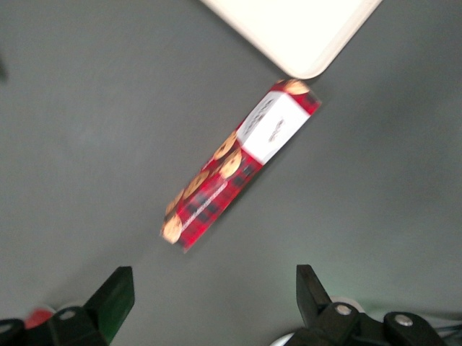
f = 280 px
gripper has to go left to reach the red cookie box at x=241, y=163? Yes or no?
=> No
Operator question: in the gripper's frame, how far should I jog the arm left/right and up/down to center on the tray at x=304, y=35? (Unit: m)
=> 0.106 m right, 0.201 m up
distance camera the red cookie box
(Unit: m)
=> About 0.315 m
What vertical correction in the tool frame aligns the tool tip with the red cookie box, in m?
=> 0.042 m up
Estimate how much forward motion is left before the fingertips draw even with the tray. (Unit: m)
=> About 0.236 m
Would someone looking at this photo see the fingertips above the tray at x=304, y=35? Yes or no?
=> No
